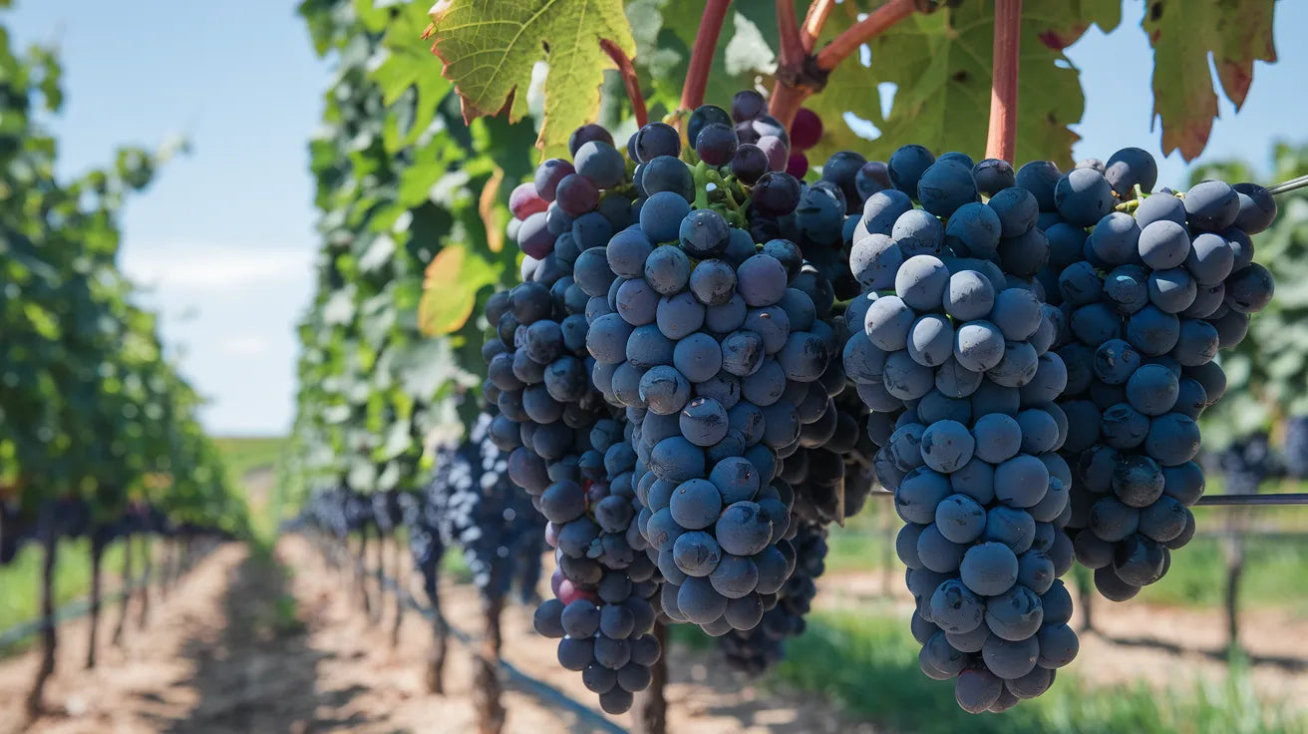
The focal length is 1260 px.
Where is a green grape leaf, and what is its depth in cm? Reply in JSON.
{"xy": [453, 289], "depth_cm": 108.4}
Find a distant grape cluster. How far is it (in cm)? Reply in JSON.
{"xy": [483, 512], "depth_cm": 141.2}
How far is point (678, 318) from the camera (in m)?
0.733
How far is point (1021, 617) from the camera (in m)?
0.698
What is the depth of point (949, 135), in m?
0.897
